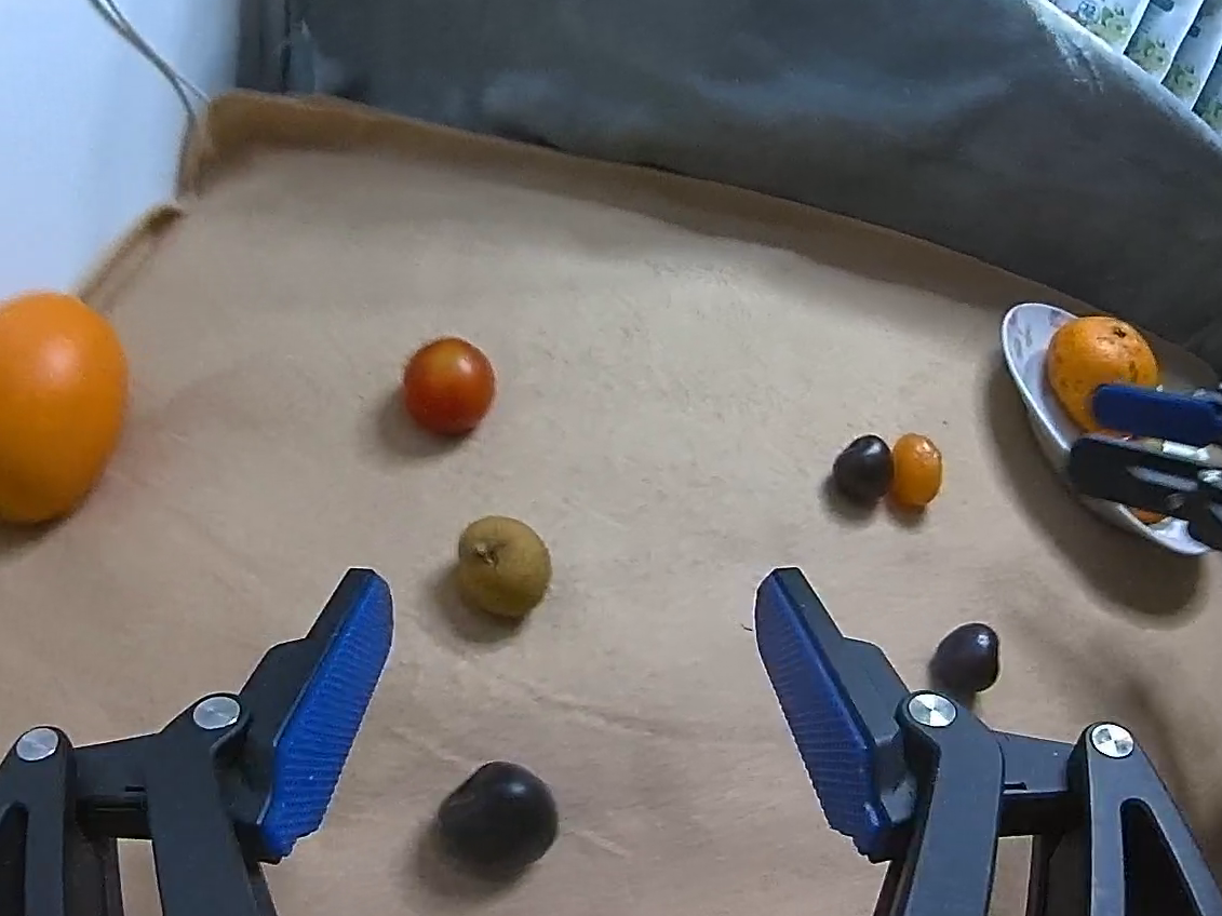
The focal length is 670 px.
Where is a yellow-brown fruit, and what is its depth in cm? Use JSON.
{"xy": [502, 578], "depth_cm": 16.7}
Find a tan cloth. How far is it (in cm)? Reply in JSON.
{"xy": [696, 292], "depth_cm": 29.9}
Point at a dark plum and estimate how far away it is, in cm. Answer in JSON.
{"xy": [497, 812], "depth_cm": 12.3}
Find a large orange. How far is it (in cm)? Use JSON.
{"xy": [35, 405], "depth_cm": 14.3}
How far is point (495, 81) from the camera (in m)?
0.32
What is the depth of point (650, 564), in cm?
19.9
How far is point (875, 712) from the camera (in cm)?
7.1
